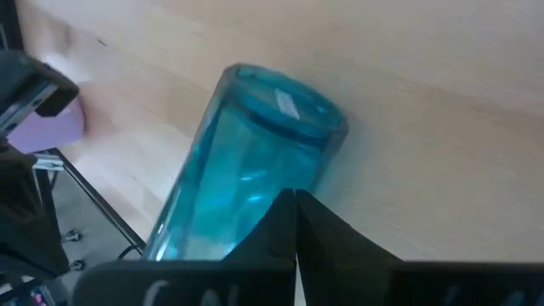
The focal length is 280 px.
1. What's the camera depth reading for the point at (243, 15)? Roughly is fine.
176 mm
2. What's the z-distance of the point at (136, 136) from the camera? Roughly is fine.
305 mm
3. which is nearer, the point at (264, 229) or the point at (34, 69)
the point at (264, 229)
4. What is the distance between the camera and the point at (467, 59)? Roughly is fine.
112 mm
5. Need depth of the point at (392, 148) from the camera. Roughly is fine.
140 mm
6. What's the camera depth reading for the point at (222, 43)? Roughly is fine.
193 mm
7. Estimate, in the real 3D scene, the distance from the point at (34, 69) to the point at (264, 229). Roughly is fine.
171 mm
